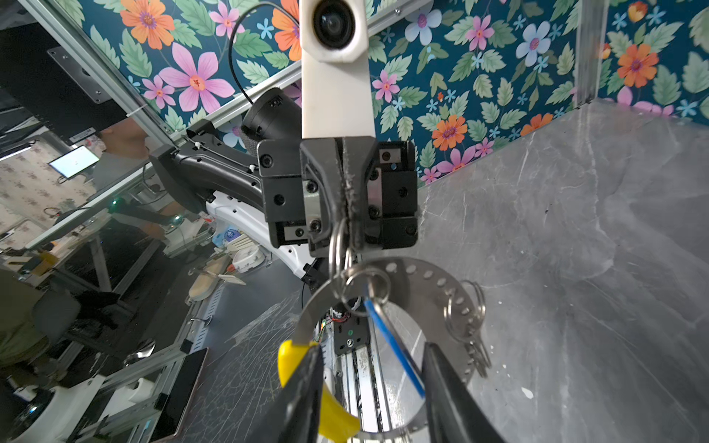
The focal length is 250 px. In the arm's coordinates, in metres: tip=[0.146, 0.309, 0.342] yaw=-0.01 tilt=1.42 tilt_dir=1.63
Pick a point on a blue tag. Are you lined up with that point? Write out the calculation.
Blue tag: pixel (395, 345)
Going straight down, the gripper lands: below the picture
Gap right in the picture: about 0.010 m
Gap up in the picture: about 0.002 m
Picture right, in the arm's axes = (cos(yaw), sin(yaw)) = (cos(-0.01), sin(-0.01)) = (1.000, -0.010)
Picture up, in the arm's axes = (-sin(yaw), cos(yaw)) = (0.010, 1.000)
Move = gap right * picture right + gap up * picture up = 0.010 * (1.000, -0.010) + 0.002 * (0.010, 1.000) = (0.010, 0.002) m
Target = tip + move = (0.146, 0.309) + (0.010, 0.002) = (0.156, 0.311) m
Distance to move = sqrt(0.010^2 + 0.002^2) = 0.010 m
Lined up (within 0.02 m)? 0.010 < 0.02, so yes
